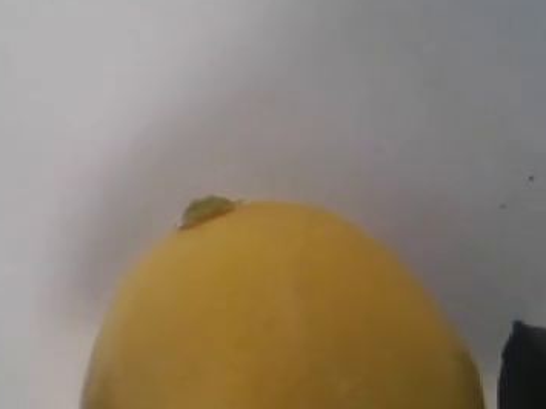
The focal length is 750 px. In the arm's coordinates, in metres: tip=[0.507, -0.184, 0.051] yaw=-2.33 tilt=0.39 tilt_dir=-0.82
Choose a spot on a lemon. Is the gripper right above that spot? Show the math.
Lemon: at (288, 383)
Spot straight below the gripper: (234, 381)
Offset right in the image ≈ 0.005 m
Offset up in the image ≈ 0.008 m
Image right, in the arm's axes = (cos(yaw), sin(yaw)) = (cos(-2.33), sin(-2.33)) = (-0.688, -0.725)
Image up, in the arm's axes = (-sin(yaw), cos(yaw)) = (0.725, -0.688)
Move = offset right × image right + offset up × image up = 0.005 × (-0.688, -0.725) + 0.008 × (0.725, -0.688) = (0.002, -0.009) m
Target = tip + move = (0.507, -0.184) + (0.002, -0.009) = (0.509, -0.193) m
Length of the move = √(0.002² + (-0.009)²) = 0.009 m
Lined up (within 0.02 m)? 0.009 < 0.02, so yes
